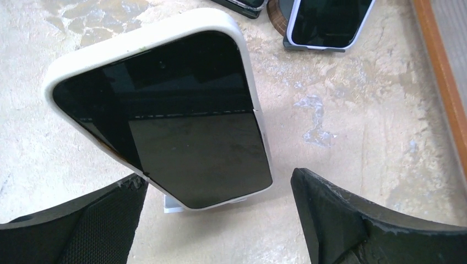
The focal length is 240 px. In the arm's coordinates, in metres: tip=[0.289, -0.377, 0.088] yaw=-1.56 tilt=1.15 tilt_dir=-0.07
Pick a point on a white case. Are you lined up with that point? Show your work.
White case: pixel (201, 19)
Spot straight below the gripper: (224, 174)
Gap right in the picture ≈ -0.019 m
Gap up in the picture ≈ 0.036 m
Picture right, in the arm's axes = (cos(yaw), sin(yaw)) = (cos(-1.56), sin(-1.56)) = (0.011, -1.000)
Picture up, in the arm's axes = (-sin(yaw), cos(yaw)) = (1.000, 0.011)
Move = gap right * picture right + gap up * picture up = -0.019 * (0.011, -1.000) + 0.036 * (1.000, 0.011) = (0.036, 0.019) m
Goal = tip + move = (0.289, -0.377) + (0.036, 0.019) = (0.325, -0.358) m
Length of the move = sqrt(0.036^2 + 0.019^2) = 0.041 m
Lined up (within 0.02 m)? 0.041 >= 0.02, so no
